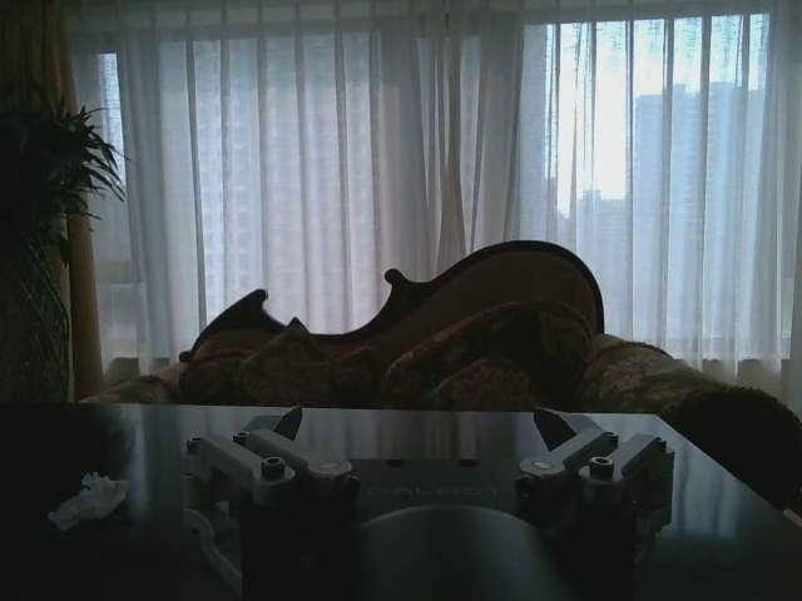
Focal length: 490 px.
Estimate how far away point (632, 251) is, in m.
2.419
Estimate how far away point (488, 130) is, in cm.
244.3
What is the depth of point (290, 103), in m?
2.477
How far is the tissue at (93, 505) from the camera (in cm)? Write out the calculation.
True size ≈ 2.9 cm
Endpoints: (80, 492), (104, 516)
Size in pixels = √((104 - 80)² + (516 - 492)²) = 34 px
Distance from the camera = focal length · true size / size in pixels = 490 · 2.9 / 34 = 41.8 cm
